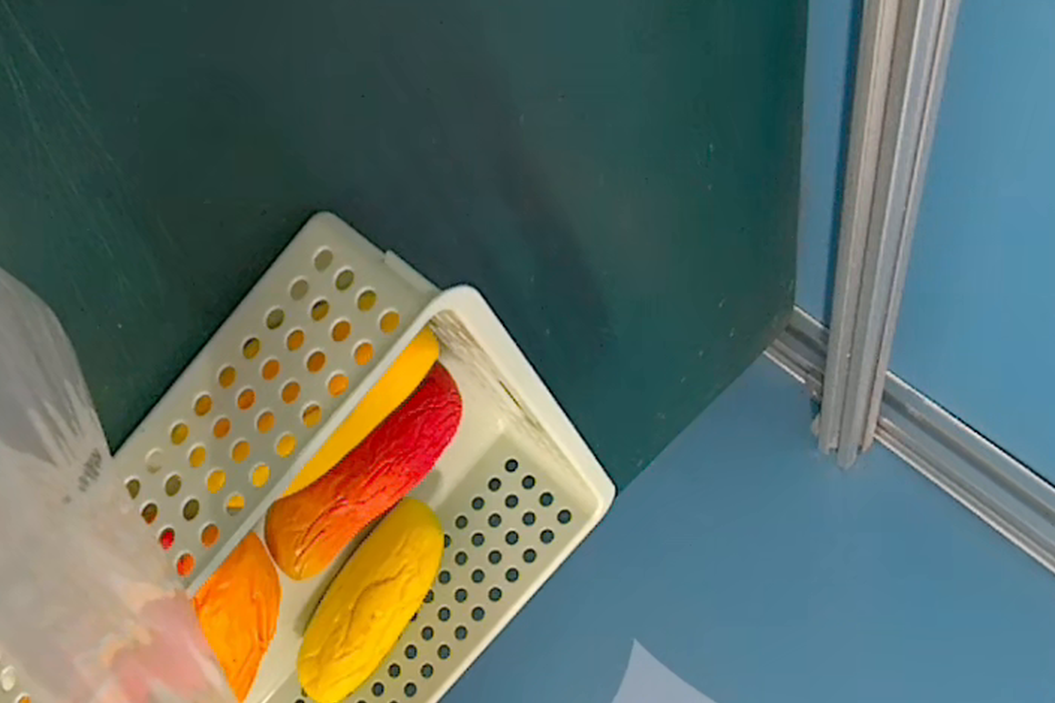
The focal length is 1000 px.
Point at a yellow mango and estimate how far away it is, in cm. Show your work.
Pixel: (371, 602)
Opposite edges: (306, 696), (433, 511)
Size in pixels = √((433 − 306)² + (696 − 511)²) = 224 px
True size ≈ 11.9 cm
Distance = focal length × true size / size in pixels = 1000 × 11.9 / 224 = 53.1 cm
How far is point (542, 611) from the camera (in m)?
0.78
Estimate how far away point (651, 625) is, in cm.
75.0
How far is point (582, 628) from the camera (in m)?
0.77
